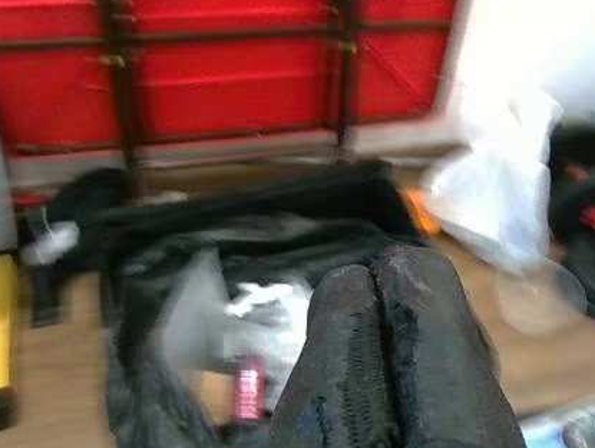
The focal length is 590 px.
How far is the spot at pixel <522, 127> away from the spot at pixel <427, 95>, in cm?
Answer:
That's roughly 20.4 centimeters.
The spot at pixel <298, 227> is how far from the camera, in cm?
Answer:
88.9 centimeters, roughly.
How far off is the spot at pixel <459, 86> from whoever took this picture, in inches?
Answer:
47.5 inches or so.
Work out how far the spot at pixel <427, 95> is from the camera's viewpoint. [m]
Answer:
Roughly 1.181 meters from the viewpoint.
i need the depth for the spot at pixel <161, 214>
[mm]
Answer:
About 867 millimeters from the camera.
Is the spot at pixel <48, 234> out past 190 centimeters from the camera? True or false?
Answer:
false
